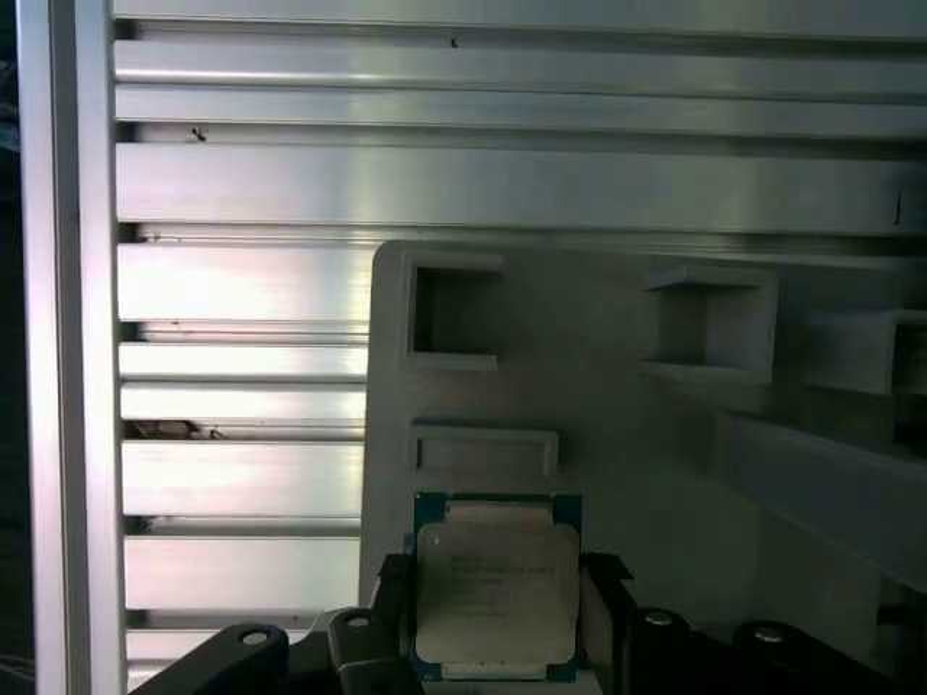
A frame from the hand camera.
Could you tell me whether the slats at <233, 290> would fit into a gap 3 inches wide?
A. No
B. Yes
B. Yes
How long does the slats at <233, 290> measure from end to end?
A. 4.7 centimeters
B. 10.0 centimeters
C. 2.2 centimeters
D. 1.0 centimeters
B. 10.0 centimeters
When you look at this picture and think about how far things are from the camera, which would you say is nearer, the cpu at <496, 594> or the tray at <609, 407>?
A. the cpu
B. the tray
A. the cpu
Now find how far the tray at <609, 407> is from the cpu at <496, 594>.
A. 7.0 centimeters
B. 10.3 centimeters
B. 10.3 centimeters
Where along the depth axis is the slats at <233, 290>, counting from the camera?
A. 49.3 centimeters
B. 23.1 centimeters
B. 23.1 centimeters
